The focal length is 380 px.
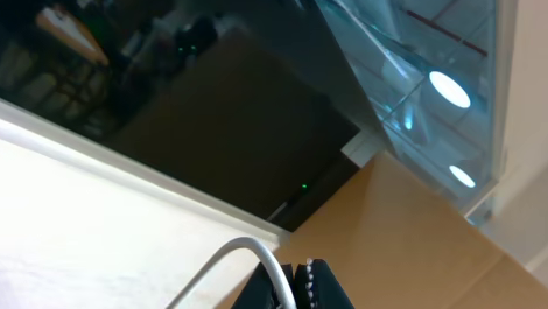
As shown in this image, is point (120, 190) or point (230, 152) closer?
point (120, 190)

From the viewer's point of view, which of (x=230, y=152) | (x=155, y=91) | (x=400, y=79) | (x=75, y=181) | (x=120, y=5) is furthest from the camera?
(x=400, y=79)

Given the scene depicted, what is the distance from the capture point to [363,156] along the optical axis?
112.4 centimetres

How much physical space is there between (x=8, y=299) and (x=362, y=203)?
80.7cm

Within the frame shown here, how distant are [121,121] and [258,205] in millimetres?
495

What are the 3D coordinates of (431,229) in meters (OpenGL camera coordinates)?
(0.403, -0.190, -0.947)

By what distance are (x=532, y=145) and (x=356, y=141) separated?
1.81m

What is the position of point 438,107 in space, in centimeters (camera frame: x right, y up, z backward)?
(121.4, 34.3, -271.5)

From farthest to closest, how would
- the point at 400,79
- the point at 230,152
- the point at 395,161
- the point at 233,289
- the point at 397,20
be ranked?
the point at 400,79 → the point at 397,20 → the point at 233,289 → the point at 395,161 → the point at 230,152

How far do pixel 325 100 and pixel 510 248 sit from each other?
3.02m

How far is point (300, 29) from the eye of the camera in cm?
73.3

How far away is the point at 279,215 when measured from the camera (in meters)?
1.14

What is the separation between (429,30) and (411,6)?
19.1cm

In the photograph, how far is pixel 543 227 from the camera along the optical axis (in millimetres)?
3027

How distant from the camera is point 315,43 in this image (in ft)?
2.56

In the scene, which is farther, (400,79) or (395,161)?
(400,79)

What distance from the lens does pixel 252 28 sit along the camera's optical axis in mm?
669

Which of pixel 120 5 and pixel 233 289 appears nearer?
pixel 120 5

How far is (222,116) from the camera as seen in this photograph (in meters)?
0.76

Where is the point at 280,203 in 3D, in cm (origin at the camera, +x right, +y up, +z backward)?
(2.0, -14.2, -110.9)

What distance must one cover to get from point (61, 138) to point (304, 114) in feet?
1.72

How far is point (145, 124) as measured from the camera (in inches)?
26.38

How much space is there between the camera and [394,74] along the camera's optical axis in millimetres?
2726
